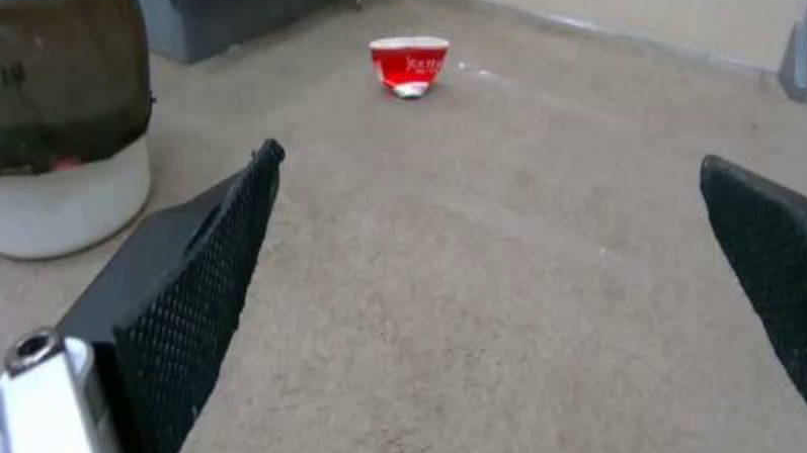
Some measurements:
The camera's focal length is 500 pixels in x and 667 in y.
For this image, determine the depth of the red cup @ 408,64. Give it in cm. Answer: 100.7 centimetres.
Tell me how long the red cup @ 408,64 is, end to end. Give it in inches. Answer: 5.4 inches.
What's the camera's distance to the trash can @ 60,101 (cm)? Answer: 55.3 centimetres.
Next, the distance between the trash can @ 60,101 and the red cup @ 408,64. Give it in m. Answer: 0.584 metres.
